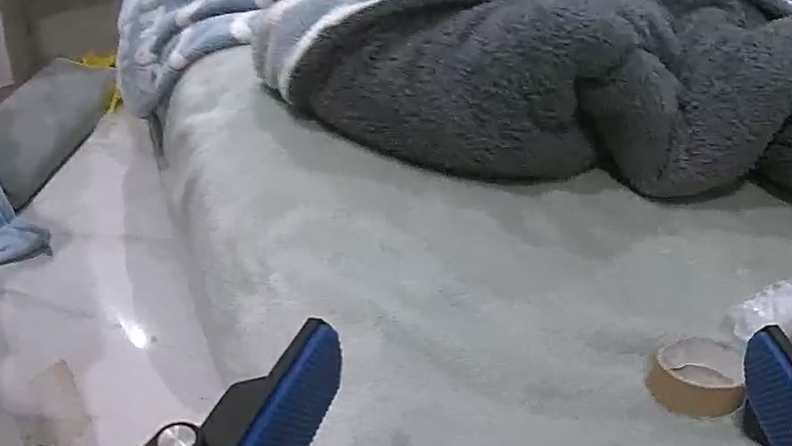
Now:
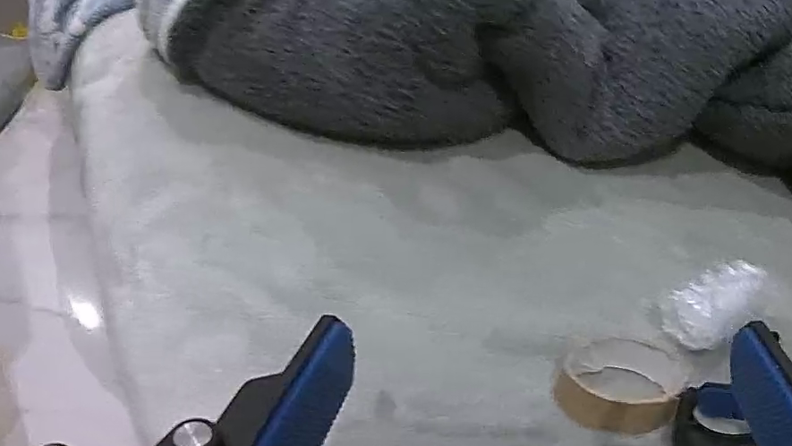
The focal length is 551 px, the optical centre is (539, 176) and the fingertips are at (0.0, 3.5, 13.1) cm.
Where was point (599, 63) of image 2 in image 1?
[675, 111]
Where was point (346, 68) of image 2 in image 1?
[463, 112]
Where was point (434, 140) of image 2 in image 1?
[536, 176]
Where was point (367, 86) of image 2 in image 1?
[481, 128]
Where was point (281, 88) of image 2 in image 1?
[402, 127]
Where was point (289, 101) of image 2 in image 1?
[409, 139]
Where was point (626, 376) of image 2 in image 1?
[703, 371]
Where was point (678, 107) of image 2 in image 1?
[742, 149]
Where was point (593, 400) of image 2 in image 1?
[681, 386]
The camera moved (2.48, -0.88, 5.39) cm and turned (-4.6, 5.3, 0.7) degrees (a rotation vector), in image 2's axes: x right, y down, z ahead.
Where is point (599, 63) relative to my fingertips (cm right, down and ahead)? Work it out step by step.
Match in image 1: (675, 111)
Lens distortion: too large to triangulate
Depth by eye ≈ 35.3 cm
Right of the camera ≈ 3.9 cm
Down from the camera ≈ -7.4 cm
Offset = (right, down, depth) − fingertips = (3.9, -7.4, 35.3) − (0.0, 3.5, 13.1) = (3.9, -10.9, 22.2) cm
If I closed now, would that point be between the fingertips? no
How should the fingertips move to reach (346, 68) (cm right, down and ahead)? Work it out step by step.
Match in image 1: (463, 112)
Lens distortion: too large to triangulate
Depth by eye ≈ 28.9 cm
Right of the camera ≈ -10.7 cm
Down from the camera ≈ -6.0 cm
Offset = (right, down, depth) − fingertips = (-10.7, -6.0, 28.9) − (0.0, 3.5, 13.1) = (-10.7, -9.5, 15.8) cm
If I closed now, would that point be between the fingertips? no
